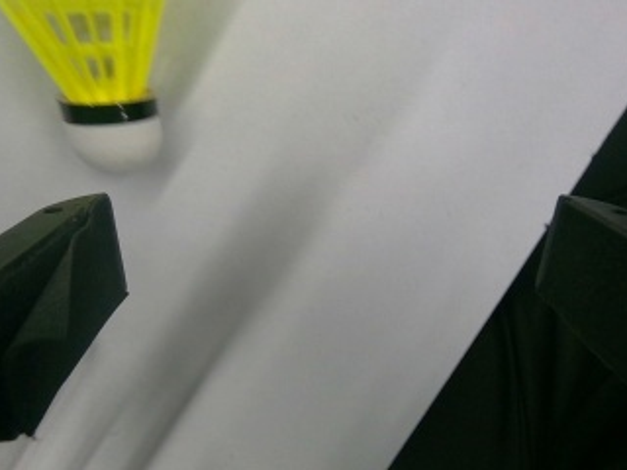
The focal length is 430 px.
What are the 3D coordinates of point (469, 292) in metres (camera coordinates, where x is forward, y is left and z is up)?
(0.185, -0.068, -0.025)

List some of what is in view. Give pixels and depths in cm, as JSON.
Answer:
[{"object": "shuttlecock", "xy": [98, 59], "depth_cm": 11.1}]

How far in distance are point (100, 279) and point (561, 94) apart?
18.7 centimetres

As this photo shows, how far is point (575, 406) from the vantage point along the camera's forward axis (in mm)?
274

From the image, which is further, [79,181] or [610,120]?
[610,120]

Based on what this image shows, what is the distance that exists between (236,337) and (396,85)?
0.115m

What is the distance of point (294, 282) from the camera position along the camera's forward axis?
0.545ft

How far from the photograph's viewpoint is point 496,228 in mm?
182

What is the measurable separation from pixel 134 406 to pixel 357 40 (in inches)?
6.30

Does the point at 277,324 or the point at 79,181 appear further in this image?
the point at 277,324

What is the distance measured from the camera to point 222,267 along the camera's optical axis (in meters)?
0.158

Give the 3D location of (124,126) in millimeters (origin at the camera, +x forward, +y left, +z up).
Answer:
(119, 53, 31)

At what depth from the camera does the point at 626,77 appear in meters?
0.183

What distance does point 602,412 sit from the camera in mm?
274

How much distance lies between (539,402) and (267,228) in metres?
0.229

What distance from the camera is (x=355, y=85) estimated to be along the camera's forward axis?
0.158m

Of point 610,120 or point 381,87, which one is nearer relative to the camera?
point 381,87

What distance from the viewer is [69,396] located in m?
0.154
